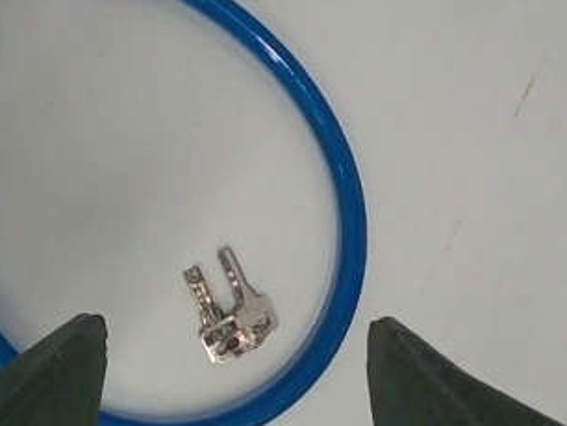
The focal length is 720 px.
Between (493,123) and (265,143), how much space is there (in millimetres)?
128

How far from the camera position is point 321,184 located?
0.322 metres

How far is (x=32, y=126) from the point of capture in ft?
0.878

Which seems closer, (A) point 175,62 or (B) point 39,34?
(B) point 39,34

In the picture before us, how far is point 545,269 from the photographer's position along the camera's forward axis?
0.379m

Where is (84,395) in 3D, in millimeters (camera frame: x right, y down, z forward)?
(-37, 34, 130)

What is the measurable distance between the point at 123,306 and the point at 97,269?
0.018 metres

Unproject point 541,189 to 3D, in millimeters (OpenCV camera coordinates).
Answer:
(134, -12, 381)

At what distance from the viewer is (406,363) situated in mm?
118

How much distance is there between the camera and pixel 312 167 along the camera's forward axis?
1.050 ft

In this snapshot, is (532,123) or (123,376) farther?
(532,123)

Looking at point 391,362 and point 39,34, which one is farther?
point 39,34

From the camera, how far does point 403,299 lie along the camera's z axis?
338 millimetres

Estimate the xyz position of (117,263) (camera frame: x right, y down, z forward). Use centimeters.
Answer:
(-6.5, 2.0, 27.9)

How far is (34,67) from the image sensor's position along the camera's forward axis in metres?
0.269

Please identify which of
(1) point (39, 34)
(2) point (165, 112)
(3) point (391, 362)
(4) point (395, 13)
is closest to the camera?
(3) point (391, 362)

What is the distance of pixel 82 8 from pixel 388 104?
0.470 ft

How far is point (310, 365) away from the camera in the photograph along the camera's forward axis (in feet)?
1.002

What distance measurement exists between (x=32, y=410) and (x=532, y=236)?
12.69 inches

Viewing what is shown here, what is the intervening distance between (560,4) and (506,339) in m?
0.181

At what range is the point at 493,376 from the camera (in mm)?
360

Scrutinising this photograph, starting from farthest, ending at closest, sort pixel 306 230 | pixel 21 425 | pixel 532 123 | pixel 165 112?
pixel 532 123 > pixel 306 230 > pixel 165 112 > pixel 21 425

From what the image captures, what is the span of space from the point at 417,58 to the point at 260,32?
87 mm
